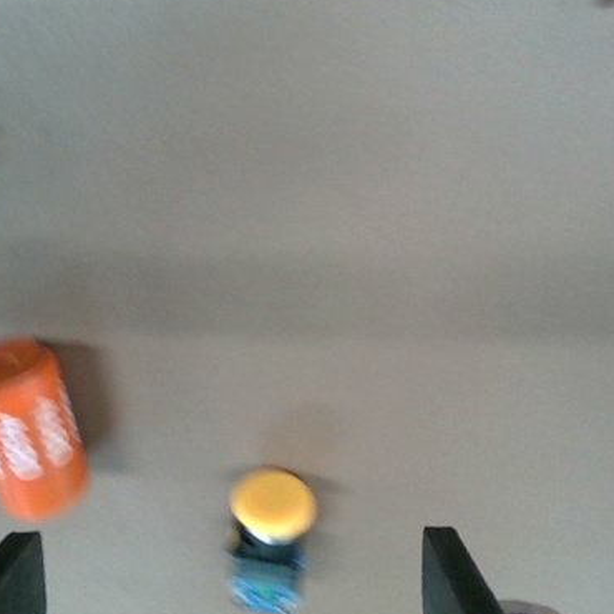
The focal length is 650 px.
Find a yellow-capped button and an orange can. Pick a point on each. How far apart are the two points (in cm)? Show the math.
Yellow-capped button: pixel (274, 505), depth ≈ 31.4 cm
Orange can: pixel (9, 384), depth ≈ 28.8 cm
Gap in the image plane ≈ 13.5 cm
Depth gap = 31.4 - 28.8 = 2.6 cm
Total distance = √(gap in the image plane² + depth gap²) = √(13.5² + 2.6²) = 13.7 cm
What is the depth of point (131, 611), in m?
0.408
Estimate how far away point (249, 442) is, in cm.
32.7
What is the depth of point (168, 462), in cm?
34.3
